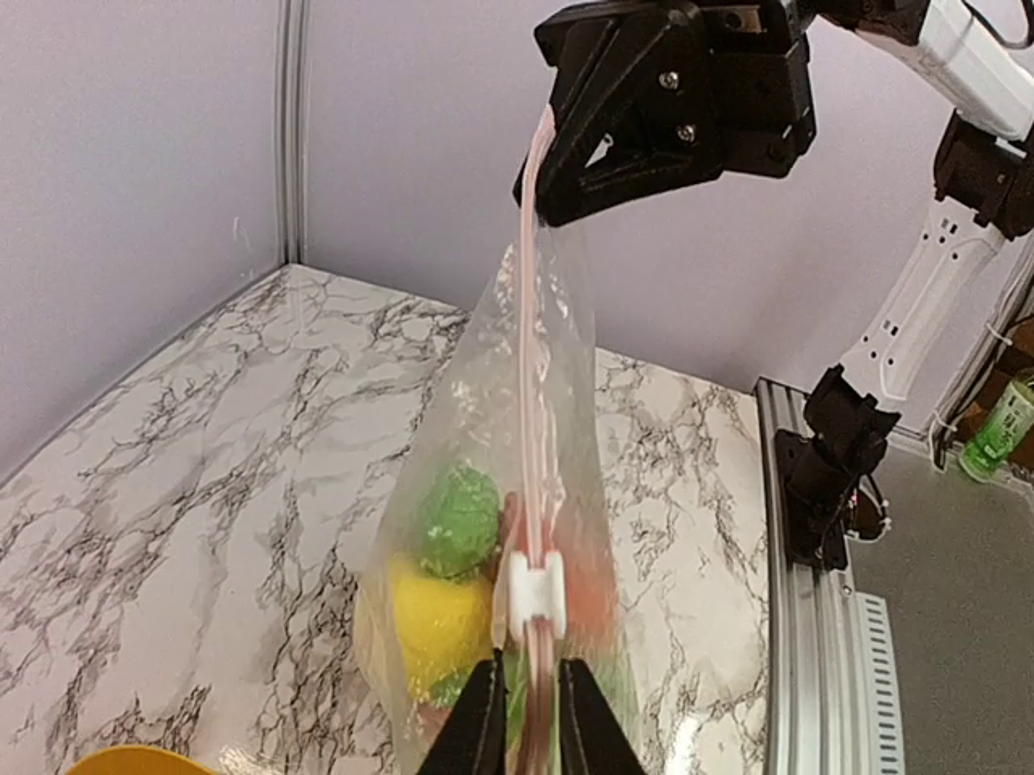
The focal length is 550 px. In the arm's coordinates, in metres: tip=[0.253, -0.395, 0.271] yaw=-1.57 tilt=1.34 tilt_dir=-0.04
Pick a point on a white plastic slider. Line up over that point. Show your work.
White plastic slider: at (537, 596)
Where the gripper would land: below the picture
Offset right in the picture ≈ 0.000 m
Offset up in the picture ≈ 0.017 m
Picture right, in the arm's axes = (cos(yaw), sin(yaw)) = (cos(-1.57), sin(-1.57)) = (0.001, -1.000)
Picture up, in the arm's axes = (-sin(yaw), cos(yaw)) = (1.000, 0.001)
Move = offset right · picture right + offset up · picture up = 0.000 · (0.001, -1.000) + 0.017 · (1.000, 0.001) = (0.017, 0.000) m
Target = tip + move = (0.253, -0.395) + (0.017, 0.000) = (0.270, -0.395) m
Length of the move = √(0.017² + 0.000²) = 0.017 m
Lined up to begin with (within 0.02 m)? 0.017 < 0.02, so yes
